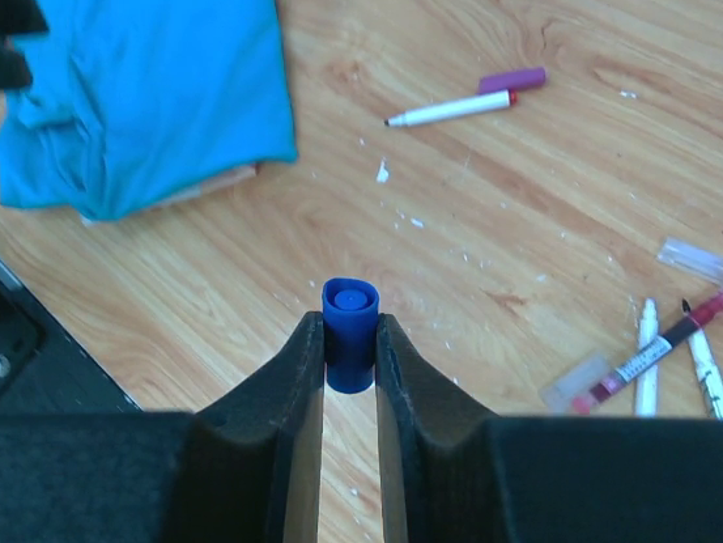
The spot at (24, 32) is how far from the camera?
About 147 millimetres.
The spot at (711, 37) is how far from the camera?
About 307 millimetres.
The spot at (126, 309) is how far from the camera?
About 362 millimetres.
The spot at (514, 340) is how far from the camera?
About 299 millimetres.
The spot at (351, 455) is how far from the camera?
About 307 millimetres.
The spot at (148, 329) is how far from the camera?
About 355 millimetres.
